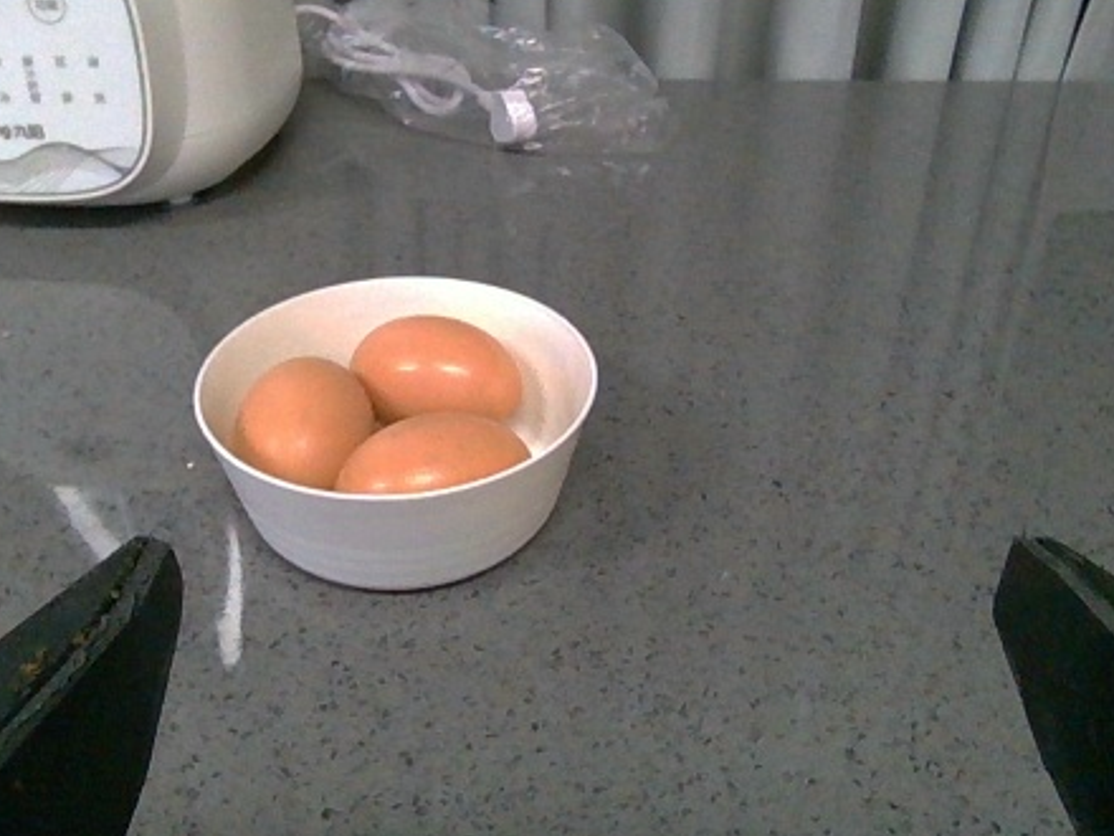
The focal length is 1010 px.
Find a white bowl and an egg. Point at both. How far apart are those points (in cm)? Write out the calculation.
White bowl: pixel (426, 540), depth ~ 26.4 cm
Egg: pixel (431, 452), depth ~ 27.1 cm
Gap across the image ~ 2.2 cm
Depth gap = 27.1 - 26.4 = 0.7 cm
Straight-line distance = sqrt(gap across the image**2 + depth gap**2) = sqrt(2.2**2 + 0.7**2) = 2.3 cm
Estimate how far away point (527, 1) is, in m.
0.702
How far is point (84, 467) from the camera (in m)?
0.338
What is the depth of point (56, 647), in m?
0.079
